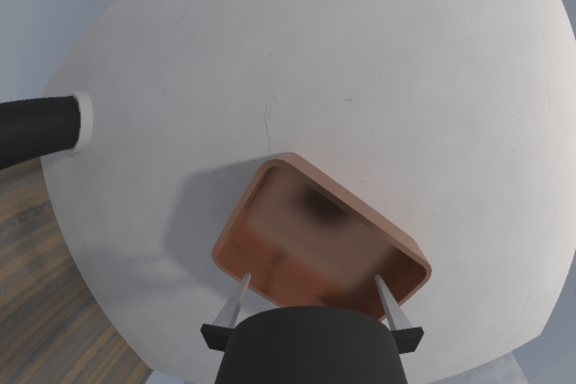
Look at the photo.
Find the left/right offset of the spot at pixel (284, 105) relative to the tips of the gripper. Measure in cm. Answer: left: 2.4cm
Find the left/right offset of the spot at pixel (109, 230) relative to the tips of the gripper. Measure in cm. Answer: left: 30.7cm
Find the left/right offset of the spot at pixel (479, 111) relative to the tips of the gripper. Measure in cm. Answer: right: 15.1cm
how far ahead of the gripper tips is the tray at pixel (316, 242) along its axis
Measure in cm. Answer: roughly 5.3cm
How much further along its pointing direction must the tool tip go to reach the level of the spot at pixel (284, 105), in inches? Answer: roughly 2.4in
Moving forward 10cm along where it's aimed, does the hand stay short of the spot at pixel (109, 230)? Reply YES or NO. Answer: NO
